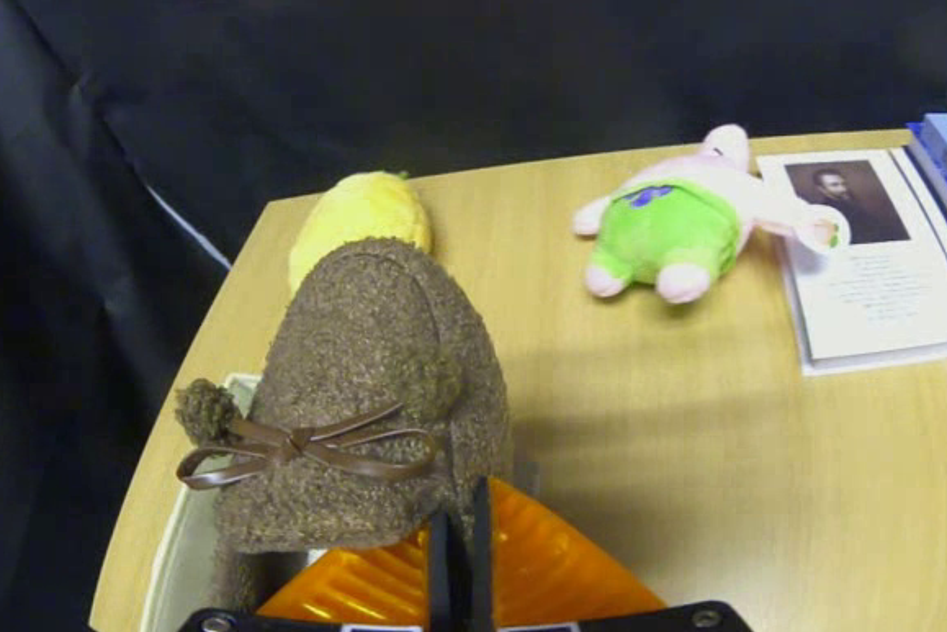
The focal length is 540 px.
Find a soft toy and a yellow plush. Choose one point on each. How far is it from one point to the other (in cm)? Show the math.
Soft toy: at (686, 233), depth ≈ 37.1 cm
Yellow plush: at (363, 215), depth ≈ 50.7 cm
Difference across the image ≈ 26.1 cm
Depth difference = 50.7 - 37.1 = 13.6 cm
Distance = sqrt(difference across the image^2 + depth difference^2) = sqrt(26.1^2 + 13.6^2) = 29.4 cm
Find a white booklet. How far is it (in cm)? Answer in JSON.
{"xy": [874, 282], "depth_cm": 34.5}
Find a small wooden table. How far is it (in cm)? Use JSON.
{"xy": [874, 500], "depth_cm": 25.1}
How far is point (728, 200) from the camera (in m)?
0.367
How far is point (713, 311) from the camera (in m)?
0.424
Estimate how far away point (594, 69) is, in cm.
59.4
